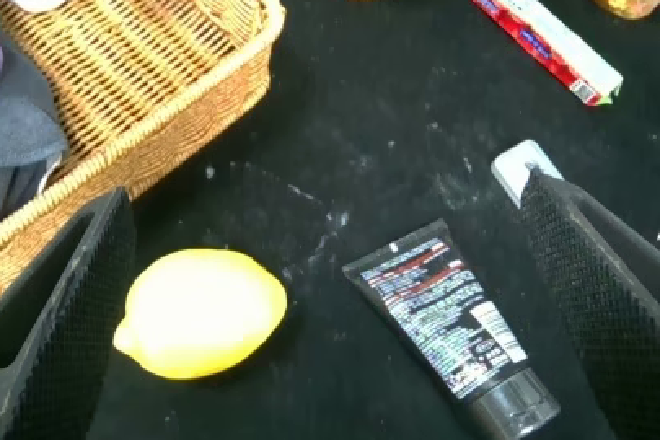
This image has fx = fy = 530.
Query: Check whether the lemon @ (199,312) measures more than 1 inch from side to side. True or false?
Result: true
